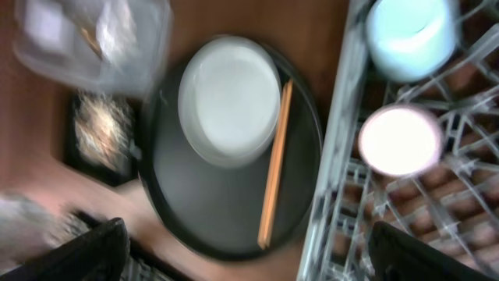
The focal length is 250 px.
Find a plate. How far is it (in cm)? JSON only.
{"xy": [230, 98], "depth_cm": 41.6}
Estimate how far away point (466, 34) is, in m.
0.263
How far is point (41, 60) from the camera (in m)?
0.579
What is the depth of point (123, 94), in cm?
54.7
